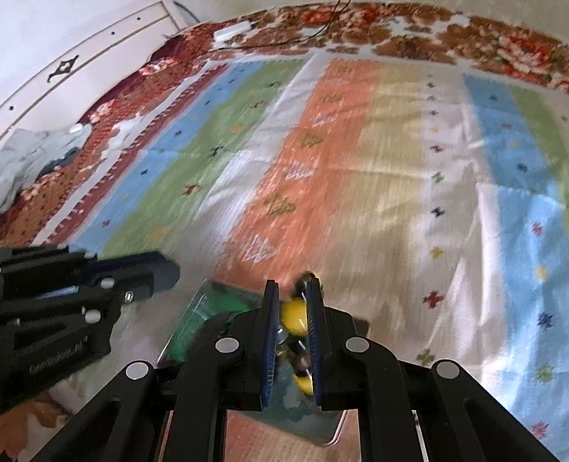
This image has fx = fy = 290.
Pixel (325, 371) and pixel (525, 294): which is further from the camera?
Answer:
pixel (525, 294)
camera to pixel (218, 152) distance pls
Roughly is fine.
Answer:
about 45 centimeters
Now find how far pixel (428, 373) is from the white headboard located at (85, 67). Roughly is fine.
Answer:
about 117 centimeters
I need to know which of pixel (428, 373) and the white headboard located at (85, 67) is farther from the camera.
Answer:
the white headboard located at (85, 67)
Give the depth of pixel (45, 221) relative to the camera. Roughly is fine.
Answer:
about 44 centimeters
